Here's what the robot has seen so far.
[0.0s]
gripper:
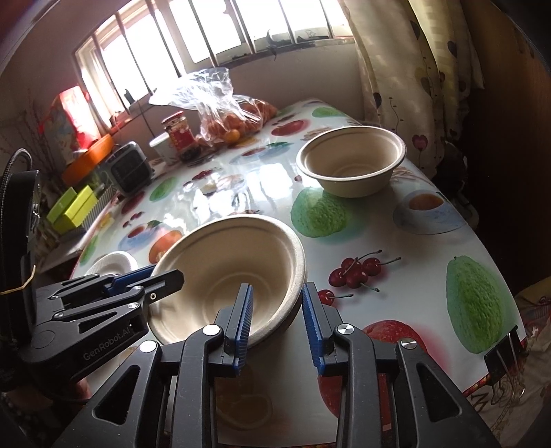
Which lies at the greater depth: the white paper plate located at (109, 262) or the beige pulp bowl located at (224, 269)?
the white paper plate

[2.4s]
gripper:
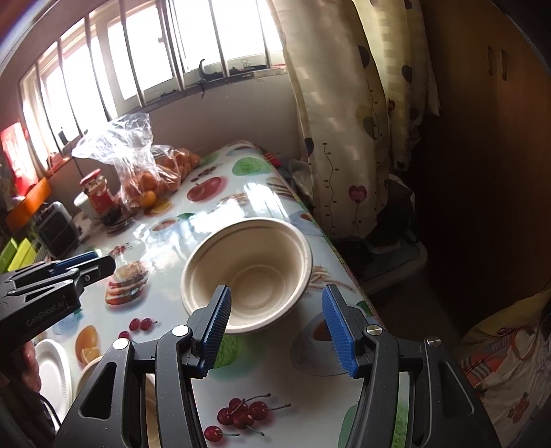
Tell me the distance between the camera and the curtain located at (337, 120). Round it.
approx. 37 cm

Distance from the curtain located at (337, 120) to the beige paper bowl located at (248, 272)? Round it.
approx. 34 cm

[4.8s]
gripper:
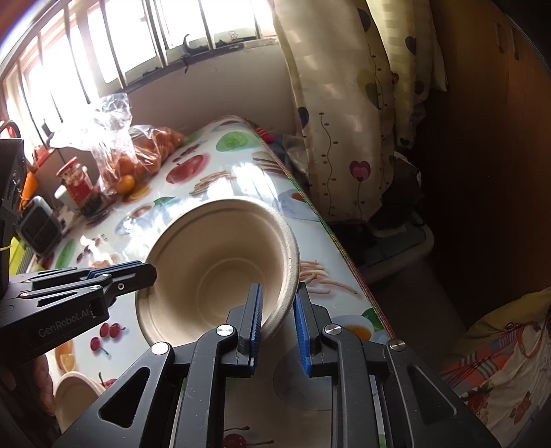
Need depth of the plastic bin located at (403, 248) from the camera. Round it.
approx. 53 cm

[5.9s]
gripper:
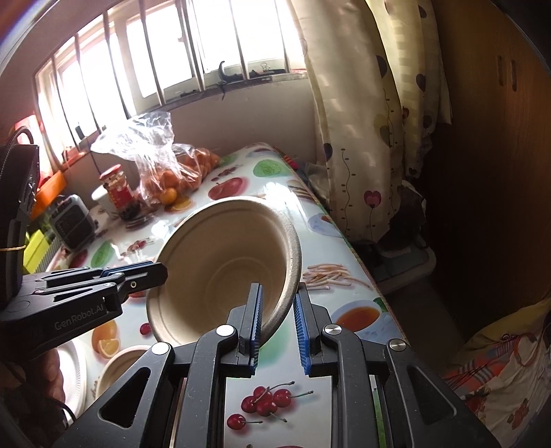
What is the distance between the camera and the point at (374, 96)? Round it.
approx. 33 cm

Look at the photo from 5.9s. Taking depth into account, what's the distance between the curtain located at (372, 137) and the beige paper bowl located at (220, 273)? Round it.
approx. 39 cm

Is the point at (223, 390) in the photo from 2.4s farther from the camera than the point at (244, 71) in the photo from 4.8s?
no

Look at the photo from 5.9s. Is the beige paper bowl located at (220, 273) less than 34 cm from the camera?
yes

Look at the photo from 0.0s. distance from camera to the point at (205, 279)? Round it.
approx. 19 cm

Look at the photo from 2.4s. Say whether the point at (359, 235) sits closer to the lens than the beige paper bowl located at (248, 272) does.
no

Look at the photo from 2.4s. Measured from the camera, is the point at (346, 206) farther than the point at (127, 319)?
yes

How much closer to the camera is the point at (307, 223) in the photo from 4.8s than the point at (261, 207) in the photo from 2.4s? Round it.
12 cm

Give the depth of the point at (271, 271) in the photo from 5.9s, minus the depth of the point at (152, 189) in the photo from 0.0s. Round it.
-30 cm

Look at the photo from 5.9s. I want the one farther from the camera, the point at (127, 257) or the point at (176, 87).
the point at (176, 87)

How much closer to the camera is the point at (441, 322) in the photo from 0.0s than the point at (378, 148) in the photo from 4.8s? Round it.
22 cm

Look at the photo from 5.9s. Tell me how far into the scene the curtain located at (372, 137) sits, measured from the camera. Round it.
approx. 37 cm

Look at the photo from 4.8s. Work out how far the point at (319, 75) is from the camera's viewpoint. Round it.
approx. 29 cm

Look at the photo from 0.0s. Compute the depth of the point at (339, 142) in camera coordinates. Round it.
approx. 26 cm

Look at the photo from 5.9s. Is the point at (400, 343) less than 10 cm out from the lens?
yes

